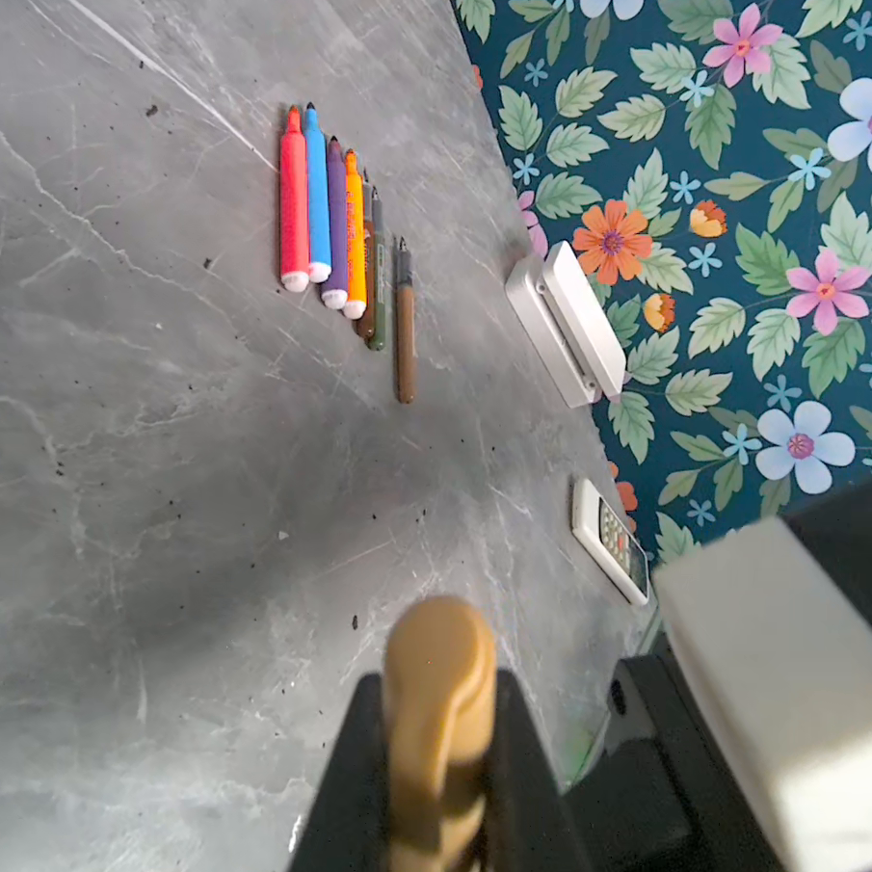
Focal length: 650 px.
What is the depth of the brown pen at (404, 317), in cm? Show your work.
Real size ≈ 11.7 cm
Edges: (403, 241), (406, 403)
Size in the image = √((406 − 403)² + (403 − 241)²) = 162 px
Distance = focal length × real size ÷ size in the image = 650 × 11.7 ÷ 162 = 46.9 cm
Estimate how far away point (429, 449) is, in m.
0.43
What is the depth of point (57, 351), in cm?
25.1
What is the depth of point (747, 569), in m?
0.09
